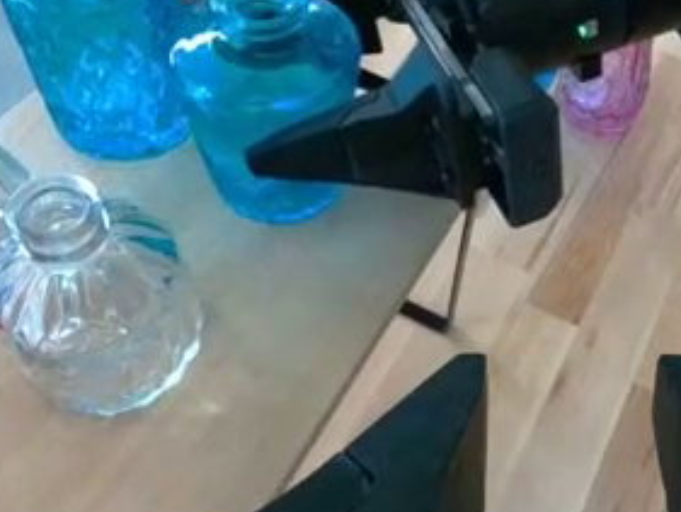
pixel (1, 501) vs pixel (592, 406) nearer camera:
Pixel (1, 501)
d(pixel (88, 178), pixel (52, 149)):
2.3 cm
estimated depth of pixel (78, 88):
33.2 cm
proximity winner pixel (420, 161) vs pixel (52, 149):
Pixel (420, 161)
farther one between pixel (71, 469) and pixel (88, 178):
Pixel (88, 178)
